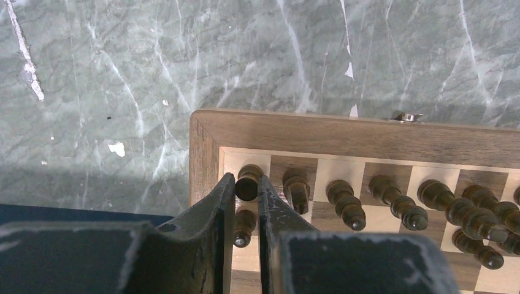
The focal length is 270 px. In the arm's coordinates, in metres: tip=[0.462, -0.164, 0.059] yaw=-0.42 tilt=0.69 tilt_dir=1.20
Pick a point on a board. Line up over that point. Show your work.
Board: pixel (459, 155)
Going straight down, the gripper lands at: (251, 168)
Error right in the picture ≈ 0.132 m
Error up in the picture ≈ 0.011 m
Picture right, in the arm's axes = (cos(yaw), sin(yaw)) = (cos(-0.42), sin(-0.42)) = (0.913, -0.408)
Picture up, in the arm's axes = (-sin(yaw), cos(yaw)) = (0.408, 0.913)
Move = error right * picture right + error up * picture up = 0.132 * (0.913, -0.408) + 0.011 * (0.408, 0.913) = (0.125, -0.044) m
New position = tip + move = (0.462, -0.164) + (0.125, -0.044) = (0.587, -0.208) m
Distance to move = sqrt(0.125^2 + (-0.044)^2) = 0.133 m
Lined up before the move (within 0.02 m)? 0.133 >= 0.02, so no
